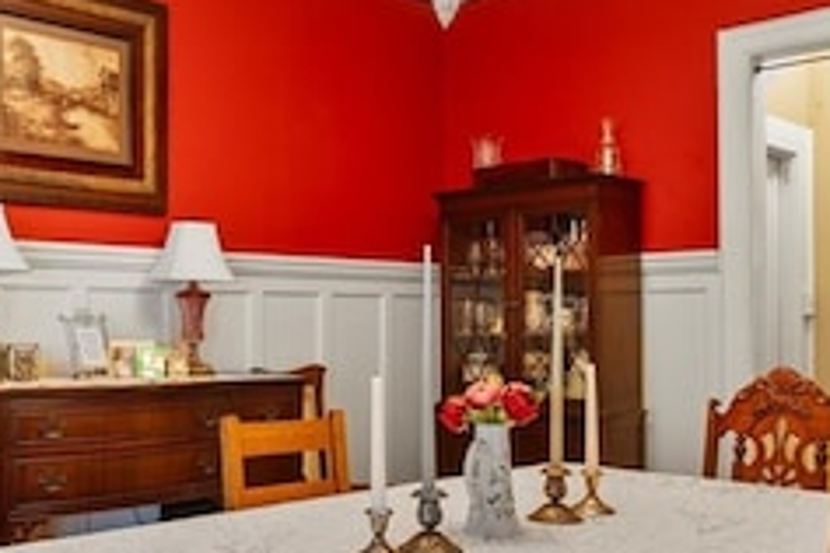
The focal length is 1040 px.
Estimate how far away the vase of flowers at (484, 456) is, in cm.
188.5
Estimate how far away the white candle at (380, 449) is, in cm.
170.7
